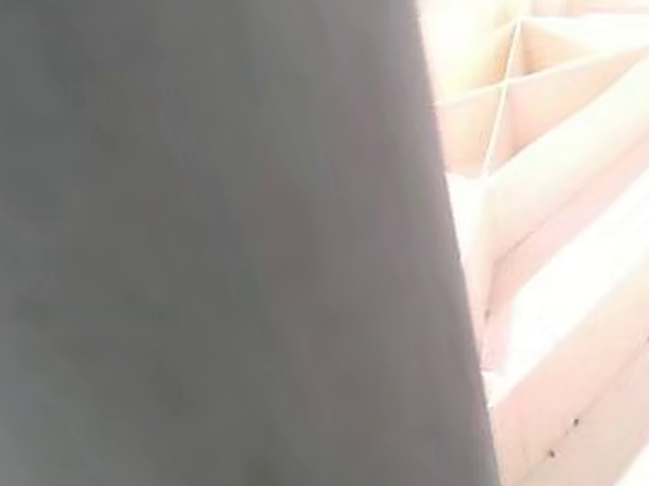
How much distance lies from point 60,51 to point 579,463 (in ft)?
0.511

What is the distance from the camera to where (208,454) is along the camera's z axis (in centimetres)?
5.4

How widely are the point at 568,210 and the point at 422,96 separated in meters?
0.240

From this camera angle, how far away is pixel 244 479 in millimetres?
56

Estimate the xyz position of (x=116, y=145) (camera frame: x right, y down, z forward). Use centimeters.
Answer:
(-1.3, -0.6, 4.7)

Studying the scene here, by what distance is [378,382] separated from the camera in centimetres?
5.8

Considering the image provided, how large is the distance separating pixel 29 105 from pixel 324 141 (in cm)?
1.9

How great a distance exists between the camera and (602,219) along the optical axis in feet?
0.899

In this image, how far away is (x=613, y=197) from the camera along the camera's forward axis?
0.285 meters

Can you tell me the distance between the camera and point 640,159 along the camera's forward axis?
0.993ft

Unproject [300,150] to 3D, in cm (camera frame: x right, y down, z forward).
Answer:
(-0.2, -0.6, 5.0)

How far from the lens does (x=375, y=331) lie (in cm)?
5.7

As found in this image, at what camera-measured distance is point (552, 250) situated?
0.266m

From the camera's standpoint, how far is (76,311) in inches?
1.94

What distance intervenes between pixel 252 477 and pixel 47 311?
0.064 ft

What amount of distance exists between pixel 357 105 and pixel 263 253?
0.013m

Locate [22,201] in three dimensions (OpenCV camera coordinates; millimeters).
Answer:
(-18, -3, 46)
